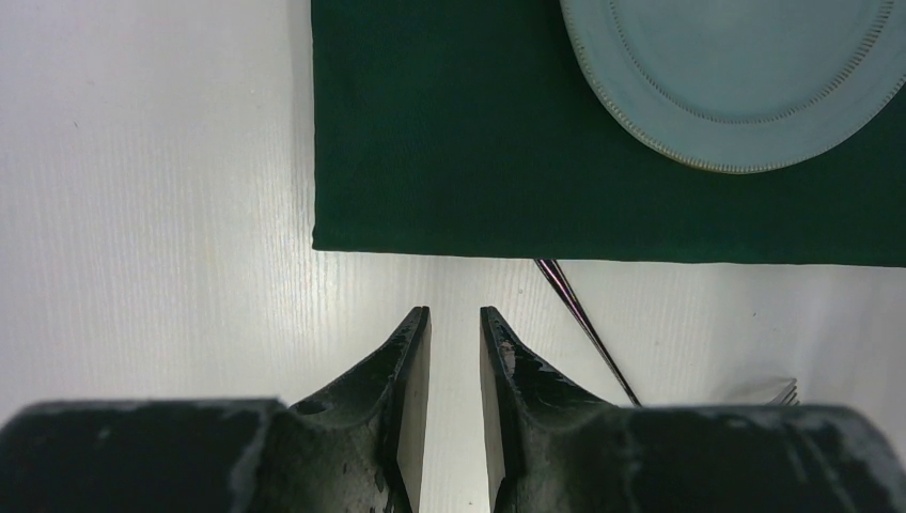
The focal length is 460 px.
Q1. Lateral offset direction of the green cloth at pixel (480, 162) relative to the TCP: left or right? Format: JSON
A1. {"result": "right"}

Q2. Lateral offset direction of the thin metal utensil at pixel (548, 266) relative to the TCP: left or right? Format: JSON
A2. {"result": "right"}

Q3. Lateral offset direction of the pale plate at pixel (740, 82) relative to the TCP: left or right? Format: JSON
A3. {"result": "right"}

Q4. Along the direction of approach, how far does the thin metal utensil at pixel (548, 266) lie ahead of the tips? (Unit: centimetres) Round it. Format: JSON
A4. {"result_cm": 9}

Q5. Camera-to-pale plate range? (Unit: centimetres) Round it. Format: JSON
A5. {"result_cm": 26}

